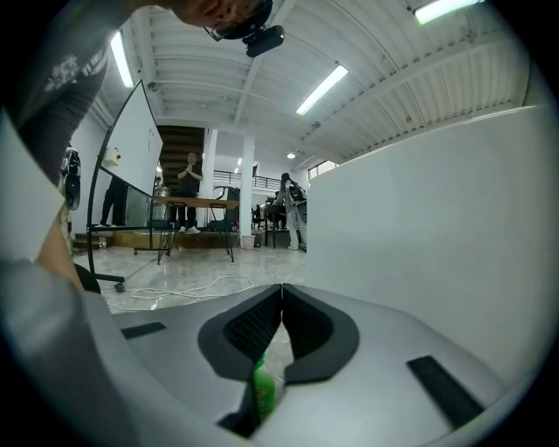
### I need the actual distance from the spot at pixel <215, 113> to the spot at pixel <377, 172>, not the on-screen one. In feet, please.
11.6 feet.

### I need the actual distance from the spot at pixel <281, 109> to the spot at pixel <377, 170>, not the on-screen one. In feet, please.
10.5 feet.

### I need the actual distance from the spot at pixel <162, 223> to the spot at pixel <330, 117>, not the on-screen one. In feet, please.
15.5 feet.

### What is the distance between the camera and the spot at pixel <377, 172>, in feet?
0.5 feet.

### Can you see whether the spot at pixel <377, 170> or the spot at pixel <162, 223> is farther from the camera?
The spot at pixel <162, 223>.

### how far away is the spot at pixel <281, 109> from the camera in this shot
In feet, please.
7.7 feet.

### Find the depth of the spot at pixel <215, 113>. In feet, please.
7.5 feet.

